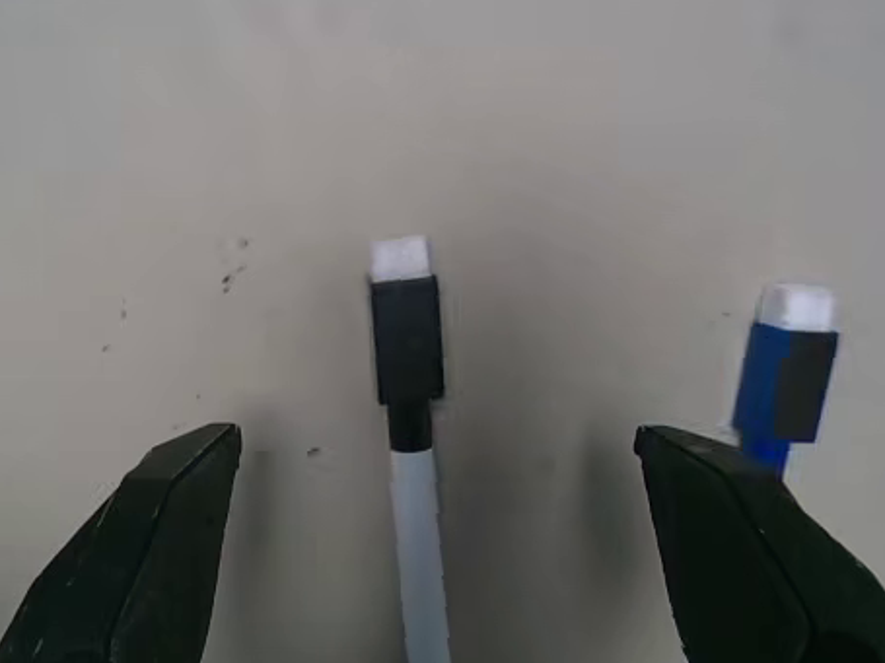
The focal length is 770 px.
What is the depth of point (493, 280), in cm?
14.9
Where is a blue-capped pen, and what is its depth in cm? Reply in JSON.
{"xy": [777, 378], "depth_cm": 15.7}
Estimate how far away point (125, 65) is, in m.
0.133
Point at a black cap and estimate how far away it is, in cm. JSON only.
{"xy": [411, 442], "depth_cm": 15.5}
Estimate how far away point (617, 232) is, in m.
0.149
